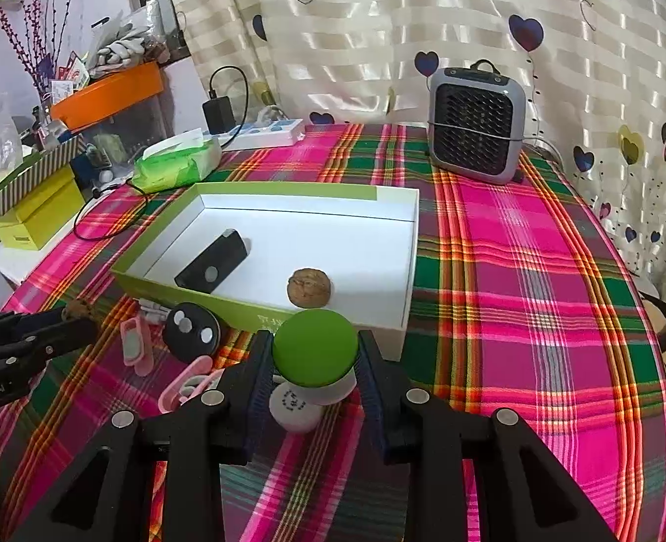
Pixel (377, 504) has a depth from the camera of 4.7 inches.
Between pixel (338, 329) and pixel (201, 14), the one lying at greater depth is pixel (201, 14).
The estimated depth of pixel (391, 486) from the camera is 4.9 inches.
